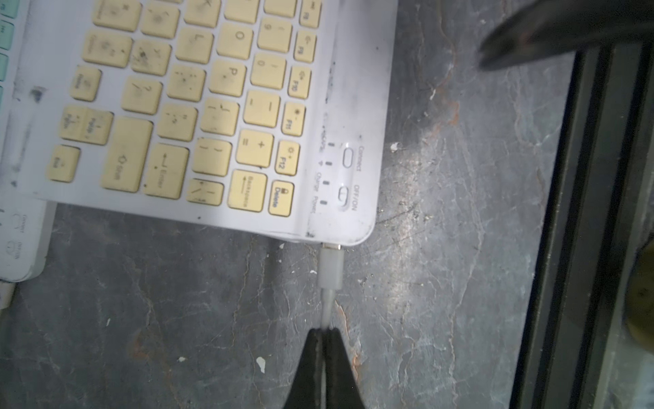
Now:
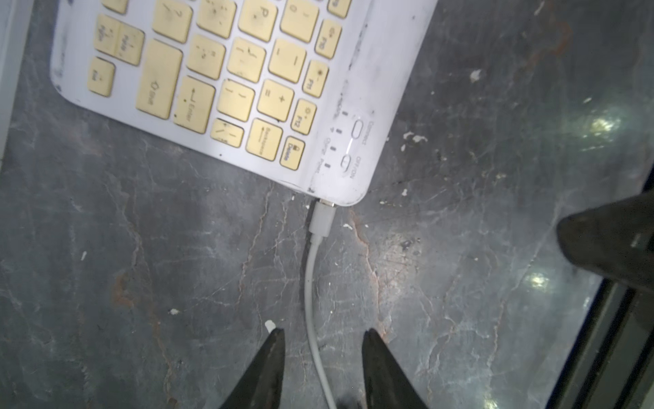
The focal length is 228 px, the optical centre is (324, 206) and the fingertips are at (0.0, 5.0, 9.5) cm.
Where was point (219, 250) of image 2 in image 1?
[214, 304]
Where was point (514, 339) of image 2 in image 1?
[468, 348]
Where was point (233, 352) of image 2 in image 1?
[232, 388]
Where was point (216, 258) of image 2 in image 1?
[211, 311]
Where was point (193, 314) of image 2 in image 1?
[197, 359]
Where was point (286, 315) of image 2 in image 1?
[273, 351]
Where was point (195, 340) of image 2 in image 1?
[200, 381]
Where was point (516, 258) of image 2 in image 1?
[455, 280]
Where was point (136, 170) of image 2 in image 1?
[146, 251]
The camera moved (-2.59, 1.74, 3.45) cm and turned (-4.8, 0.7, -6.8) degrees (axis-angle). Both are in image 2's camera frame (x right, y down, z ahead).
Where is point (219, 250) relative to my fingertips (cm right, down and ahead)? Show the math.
Same point in image 1: (214, 304)
Lens distortion: small, but non-square pixels can throw off triangulation
Estimated depth ≈ 12.2 cm
Right of the camera ≈ -5.6 cm
Down from the camera ≈ 2.2 cm
Offset = (right, down, depth) − fingertips = (-5.6, 2.2, 12.2) − (0.0, 5.0, 9.5) = (-5.6, -2.8, 2.7) cm
Between the fingers? no
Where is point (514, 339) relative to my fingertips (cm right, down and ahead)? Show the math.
Same point in image 1: (468, 348)
Lens distortion: small
With the camera's turn undone = (468, 348) rotated by (4.8, -0.7, 6.8) degrees = (442, 337)
Parallax in x = 442 − 514 = -72 px
Pixels from centre = 442 − 324 = 118 px
Depth = (focal length × move right − pixels from centre × move ahead) ÷ parallax = (228 × (-2.59) − 118 × 3.45) ÷ (-72) = (-590.52 − 407.1) ÷ (-72) = -997.62 ÷ (-72) = 13.9 cm
Right of the camera ≈ 11.6 cm
Down from the camera ≈ 7.6 cm
Offset = (right, down, depth) − fingertips = (11.6, 7.6, 13.9) − (0.0, 5.0, 9.5) = (11.6, 2.6, 4.4) cm
Between the fingers? no
